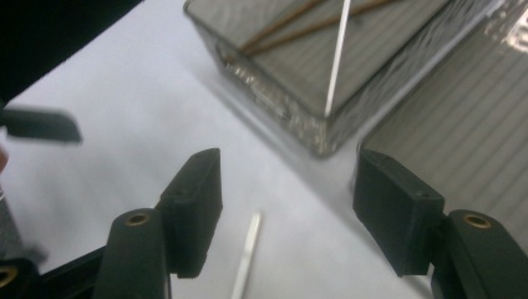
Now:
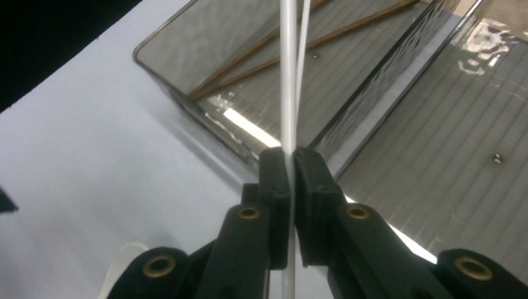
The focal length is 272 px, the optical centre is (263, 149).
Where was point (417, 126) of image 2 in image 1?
[460, 96]
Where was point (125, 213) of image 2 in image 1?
[164, 162]
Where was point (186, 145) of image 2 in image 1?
[224, 103]
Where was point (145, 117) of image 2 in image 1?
[186, 76]
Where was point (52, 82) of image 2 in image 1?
[102, 41]
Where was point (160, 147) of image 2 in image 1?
[199, 104]
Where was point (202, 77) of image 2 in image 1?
[243, 40]
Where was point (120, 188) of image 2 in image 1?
[161, 139]
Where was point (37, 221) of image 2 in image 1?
[87, 163]
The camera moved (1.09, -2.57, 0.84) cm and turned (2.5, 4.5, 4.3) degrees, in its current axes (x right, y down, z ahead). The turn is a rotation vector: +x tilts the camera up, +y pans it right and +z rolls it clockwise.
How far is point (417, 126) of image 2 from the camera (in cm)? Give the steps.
Match in image 1: (460, 96)
Lens distortion: small
With the camera's turn undone = (460, 96) rotated by (-2.5, -4.5, -4.3) degrees = (424, 98)
Disparity in y = 98 − 126 = -28 px
Pixels from centre = 98 − 149 = -51 px
Depth = (focal length × move down − pixels from centre × move ahead) / disparity = (272 × (-2.57) − (-51) × 0.84) / (-28) = (-699.04 − (-42.84)) / (-28) = -656.2 / (-28) = 23.4 cm
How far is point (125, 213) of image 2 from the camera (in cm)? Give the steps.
Match in image 1: (164, 162)
Lens distortion: small
With the camera's turn undone = (164, 162) rotated by (-2.5, -4.5, -4.3) degrees = (140, 183)
Disparity in y = 183 − 213 = -30 px
Pixels from centre = 183 − 149 = 34 px
Depth = (focal length × move down − pixels from centre × move ahead) / disparity = (272 × (-2.57) − 34 × 0.84) / (-30) = (-699.04 − 28.56) / (-30) = -727.6 / (-30) = 24.3 cm
